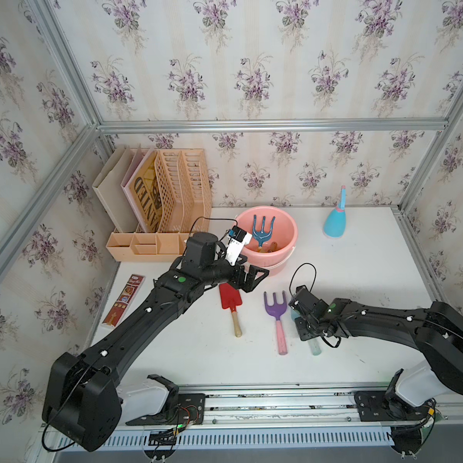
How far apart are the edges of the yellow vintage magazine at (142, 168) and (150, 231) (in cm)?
22.6
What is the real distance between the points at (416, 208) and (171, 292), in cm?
109.0
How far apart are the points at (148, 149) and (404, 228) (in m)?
1.053
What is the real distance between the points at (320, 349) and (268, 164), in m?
0.698
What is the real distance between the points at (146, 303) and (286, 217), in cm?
56.3
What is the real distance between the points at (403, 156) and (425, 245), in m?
0.374
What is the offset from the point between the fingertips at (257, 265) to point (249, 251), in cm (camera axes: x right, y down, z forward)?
-2.6, -3.3, 8.7
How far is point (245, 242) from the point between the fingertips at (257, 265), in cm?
10.6
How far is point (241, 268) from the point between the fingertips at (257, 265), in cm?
11.0
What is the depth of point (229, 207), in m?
1.261
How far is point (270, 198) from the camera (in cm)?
124.2
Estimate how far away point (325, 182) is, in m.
1.188
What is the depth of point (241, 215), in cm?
96.3
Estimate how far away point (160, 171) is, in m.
1.055
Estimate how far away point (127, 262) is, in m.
1.056
